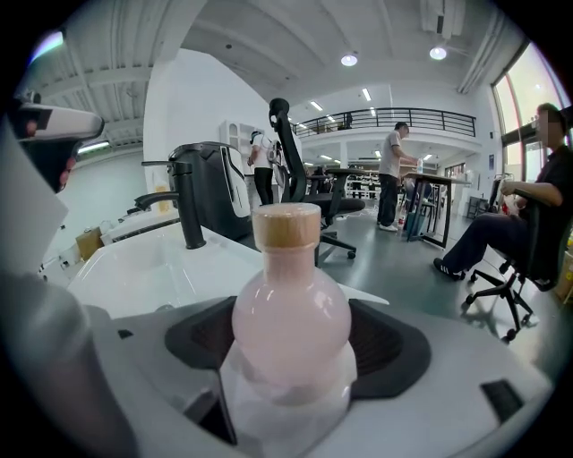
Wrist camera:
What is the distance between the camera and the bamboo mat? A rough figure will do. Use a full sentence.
I can't tell, because I don't see any bamboo mat.

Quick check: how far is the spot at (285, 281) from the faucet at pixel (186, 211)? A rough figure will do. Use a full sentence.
The 3D distance between the spot at (285, 281) and the faucet at pixel (186, 211) comes to 11 inches.

